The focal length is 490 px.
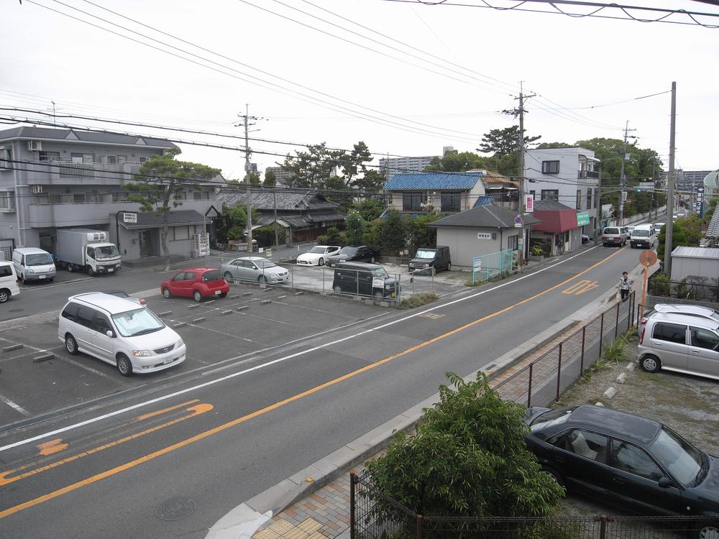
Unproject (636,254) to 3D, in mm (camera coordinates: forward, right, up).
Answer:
(41094, 23097, 1228)

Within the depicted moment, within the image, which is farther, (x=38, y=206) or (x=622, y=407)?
(x=38, y=206)

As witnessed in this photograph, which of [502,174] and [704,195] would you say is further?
[502,174]

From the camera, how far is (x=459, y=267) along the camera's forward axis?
34.0 meters

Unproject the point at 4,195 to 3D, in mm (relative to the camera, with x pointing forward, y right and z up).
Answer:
(34906, -25116, 5267)

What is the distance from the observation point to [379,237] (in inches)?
1528

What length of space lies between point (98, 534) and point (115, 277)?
29279 millimetres

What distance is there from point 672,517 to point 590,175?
56253mm

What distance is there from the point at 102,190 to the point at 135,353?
2939cm

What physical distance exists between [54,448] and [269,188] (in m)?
19.1

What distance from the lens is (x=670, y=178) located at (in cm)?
2148

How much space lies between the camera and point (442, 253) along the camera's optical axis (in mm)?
32938

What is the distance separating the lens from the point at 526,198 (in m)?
34.3

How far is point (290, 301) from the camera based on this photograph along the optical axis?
23.6m

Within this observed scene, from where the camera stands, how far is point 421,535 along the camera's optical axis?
504 cm

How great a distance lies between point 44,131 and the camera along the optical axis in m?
35.1

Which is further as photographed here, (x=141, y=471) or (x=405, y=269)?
(x=405, y=269)

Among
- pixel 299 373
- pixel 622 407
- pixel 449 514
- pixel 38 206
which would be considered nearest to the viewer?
pixel 449 514

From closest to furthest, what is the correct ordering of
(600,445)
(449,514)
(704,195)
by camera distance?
(449,514)
(600,445)
(704,195)

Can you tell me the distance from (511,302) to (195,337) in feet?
48.2

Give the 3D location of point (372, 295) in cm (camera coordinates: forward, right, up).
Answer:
(2347, 60, -121)

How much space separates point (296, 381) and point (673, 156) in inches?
745

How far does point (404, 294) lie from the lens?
25531 mm
